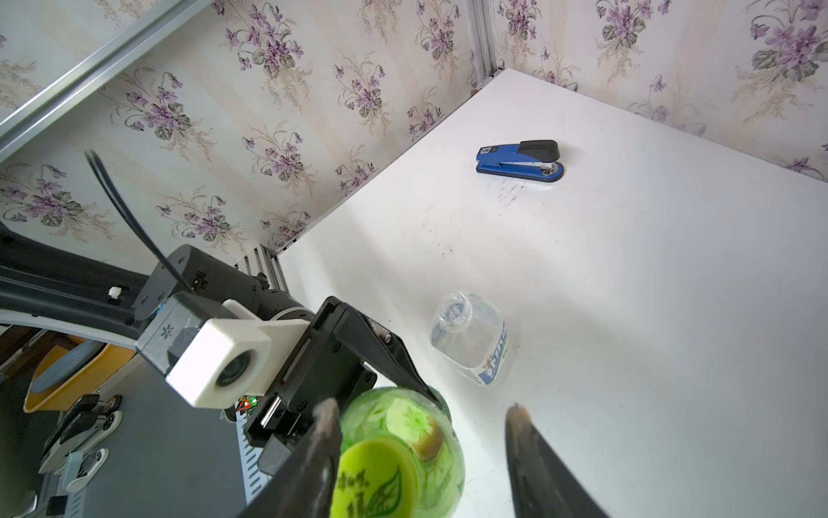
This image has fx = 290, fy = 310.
The yellow-green cap lies to the gripper's left.
From the viewpoint of this photo, the yellow-green cap is 9 cm away.
Measured at the fingertips, my distance to the translucent green bottle is 2 cm.
